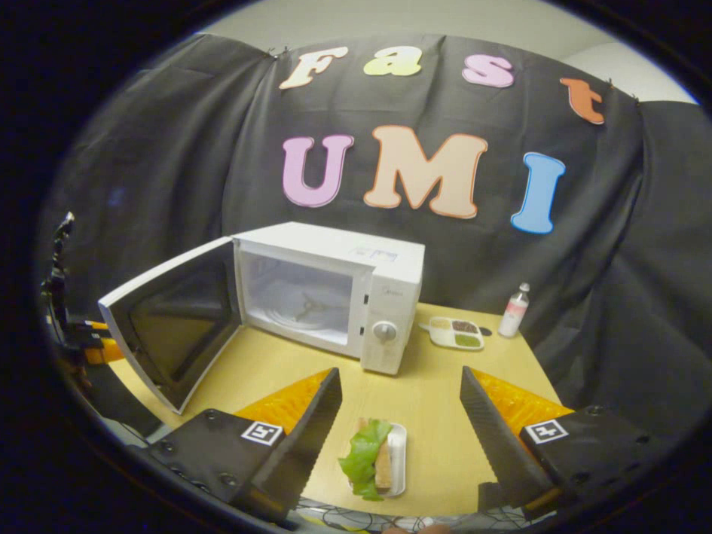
What's the depth of the white microwave oven at pixel (330,296) in this frame?
A. 683 mm B. 1203 mm
-> A
distance camera pixel (554,350)
A. 1021 mm B. 1554 mm C. 670 mm
-> C
What distance is pixel (234,140) from the camera at?
A. 803 mm B. 495 mm
-> A
Give the depth of pixel (563,352) relative to the camera.
A. 1284 mm B. 640 mm C. 319 mm D. 2576 mm
-> B
Report the depth difference of pixel (307,288) with respect to pixel (329,364).
A. 704 mm B. 227 mm C. 400 mm D. 129 mm
-> B
Nearer to camera: pixel (338,183), or pixel (526,166)?
A. pixel (338,183) B. pixel (526,166)
-> B
